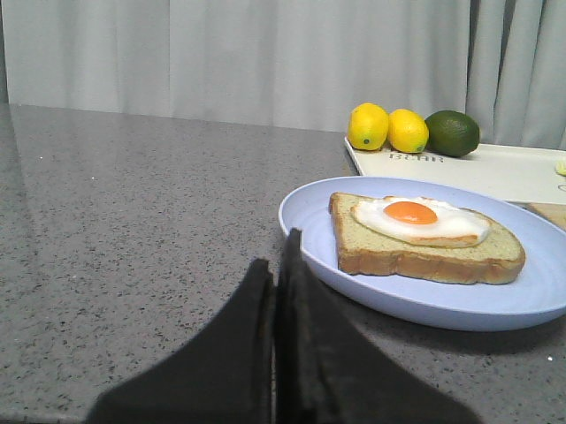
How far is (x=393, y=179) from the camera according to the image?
0.440 metres

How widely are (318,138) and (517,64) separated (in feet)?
1.178

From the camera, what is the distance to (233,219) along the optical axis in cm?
39.5

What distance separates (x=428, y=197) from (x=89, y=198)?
32.9cm

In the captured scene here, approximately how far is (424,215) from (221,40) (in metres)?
0.522

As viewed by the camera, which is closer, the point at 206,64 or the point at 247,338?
the point at 247,338

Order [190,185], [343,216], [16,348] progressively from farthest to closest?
[190,185] → [343,216] → [16,348]

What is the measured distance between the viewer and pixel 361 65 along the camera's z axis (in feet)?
2.437

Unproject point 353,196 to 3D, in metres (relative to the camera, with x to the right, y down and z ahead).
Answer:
(0.064, 0.004, 0.399)

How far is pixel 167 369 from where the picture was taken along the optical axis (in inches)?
2.58

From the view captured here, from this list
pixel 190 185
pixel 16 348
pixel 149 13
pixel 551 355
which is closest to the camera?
pixel 16 348

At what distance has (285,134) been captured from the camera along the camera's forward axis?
73.2cm

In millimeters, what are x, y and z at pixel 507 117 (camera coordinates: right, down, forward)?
(393, -133, 769)

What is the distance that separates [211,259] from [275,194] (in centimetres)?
15.3

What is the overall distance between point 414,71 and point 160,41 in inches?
17.05

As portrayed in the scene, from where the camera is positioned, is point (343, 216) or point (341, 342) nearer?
point (341, 342)

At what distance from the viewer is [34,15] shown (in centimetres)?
72.0

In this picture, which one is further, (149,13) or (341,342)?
(149,13)

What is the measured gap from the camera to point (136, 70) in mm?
750

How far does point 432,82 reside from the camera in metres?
0.755

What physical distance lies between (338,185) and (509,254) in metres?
0.161

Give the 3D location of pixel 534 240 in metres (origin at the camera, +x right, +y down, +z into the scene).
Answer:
(0.205, 0.040, 0.358)

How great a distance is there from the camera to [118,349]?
0.756ft
